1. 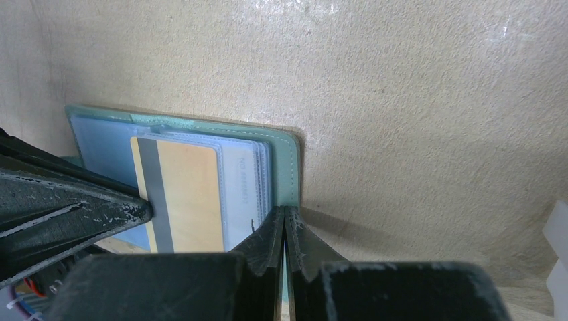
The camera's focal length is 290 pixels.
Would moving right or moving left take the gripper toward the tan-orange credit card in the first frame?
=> left
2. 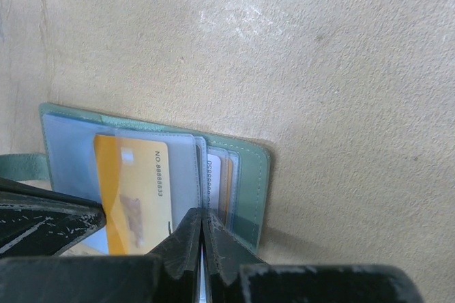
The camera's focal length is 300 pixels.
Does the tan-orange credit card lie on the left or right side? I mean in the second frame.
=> left
